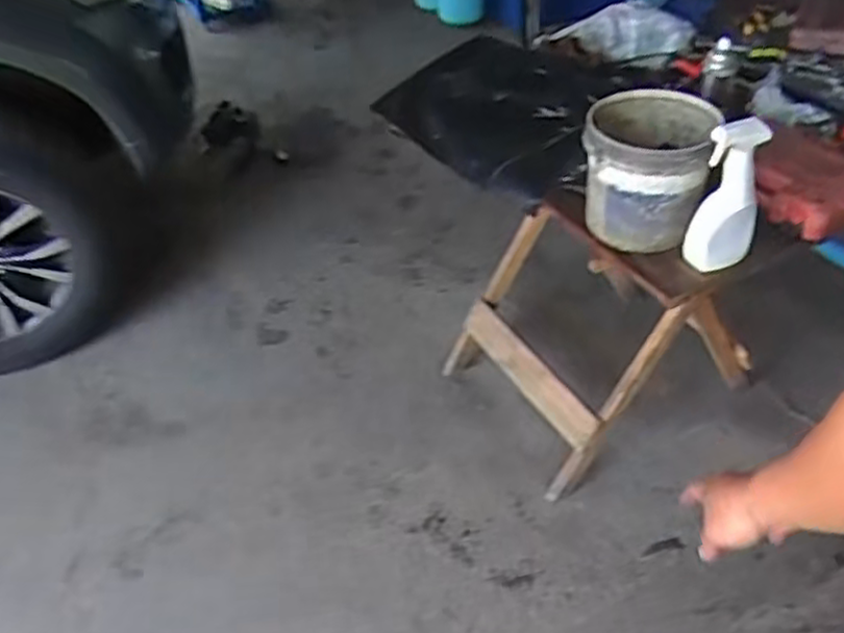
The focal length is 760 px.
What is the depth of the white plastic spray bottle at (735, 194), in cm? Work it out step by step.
Opposite edges: (749, 117), (709, 273)
Physical size ≈ 23.8 cm
Size in the image = √((749 − 709)² + (273 − 117)²) = 161 px
Depth = focal length × physical size / size in the image = 760 × 23.8 / 161 = 112.3 cm
